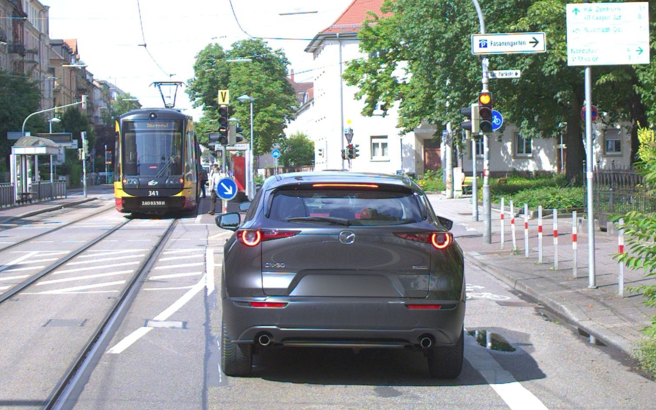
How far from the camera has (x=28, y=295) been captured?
59.1ft

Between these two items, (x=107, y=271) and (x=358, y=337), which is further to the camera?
(x=107, y=271)

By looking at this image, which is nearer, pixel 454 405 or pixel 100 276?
pixel 454 405

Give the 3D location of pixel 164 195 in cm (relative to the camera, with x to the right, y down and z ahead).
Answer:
(-524, -31, 4785)

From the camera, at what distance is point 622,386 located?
11.3 m

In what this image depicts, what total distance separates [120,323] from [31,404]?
16.9 feet

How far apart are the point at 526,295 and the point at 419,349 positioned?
9.02 meters

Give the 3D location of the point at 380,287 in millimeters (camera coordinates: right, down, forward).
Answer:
(364, 576, 10513)

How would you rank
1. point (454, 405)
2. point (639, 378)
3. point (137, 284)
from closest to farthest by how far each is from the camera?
point (454, 405) → point (639, 378) → point (137, 284)

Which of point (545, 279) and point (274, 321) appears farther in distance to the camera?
point (545, 279)

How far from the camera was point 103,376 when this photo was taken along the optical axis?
10858 millimetres

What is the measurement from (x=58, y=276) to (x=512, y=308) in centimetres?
703

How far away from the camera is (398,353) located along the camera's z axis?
10.5 m

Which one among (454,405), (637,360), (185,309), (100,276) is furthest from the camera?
(100,276)

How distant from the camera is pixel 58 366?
452 inches

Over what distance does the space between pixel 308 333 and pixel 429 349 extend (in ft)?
3.26

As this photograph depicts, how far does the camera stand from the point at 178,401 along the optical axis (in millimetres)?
9911

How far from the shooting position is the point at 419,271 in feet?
34.5

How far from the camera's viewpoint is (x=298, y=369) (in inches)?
424

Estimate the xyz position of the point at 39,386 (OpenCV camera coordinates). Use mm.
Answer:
(-2007, 1257, 10426)

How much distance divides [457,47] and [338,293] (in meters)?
40.3

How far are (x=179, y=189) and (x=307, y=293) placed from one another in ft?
119

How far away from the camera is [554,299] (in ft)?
59.9
